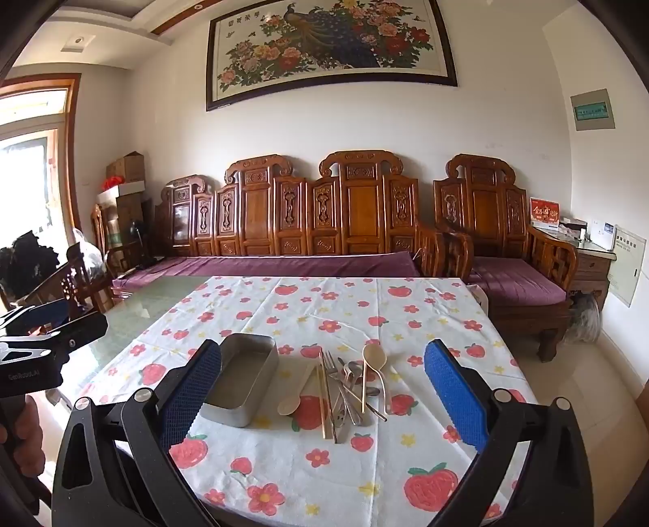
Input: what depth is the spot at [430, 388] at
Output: 16.1 in
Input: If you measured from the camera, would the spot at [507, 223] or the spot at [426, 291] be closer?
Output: the spot at [426, 291]
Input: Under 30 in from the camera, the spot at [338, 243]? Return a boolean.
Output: false
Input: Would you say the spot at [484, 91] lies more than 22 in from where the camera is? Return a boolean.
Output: true
